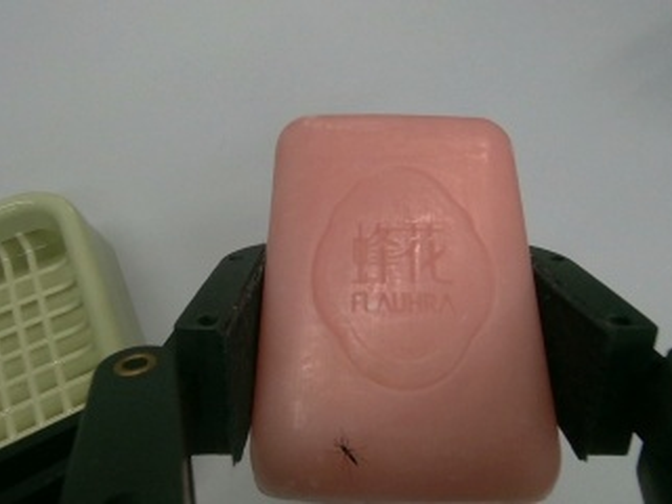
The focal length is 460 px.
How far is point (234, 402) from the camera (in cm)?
7.1
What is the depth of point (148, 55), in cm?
26.2
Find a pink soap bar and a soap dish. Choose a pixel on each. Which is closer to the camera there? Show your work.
Pink soap bar: at (402, 414), depth ~ 7.3 cm
Soap dish: at (15, 316), depth ~ 16.9 cm
Compare the depths: 7.3 < 16.9
Closer: pink soap bar
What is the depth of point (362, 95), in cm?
25.5
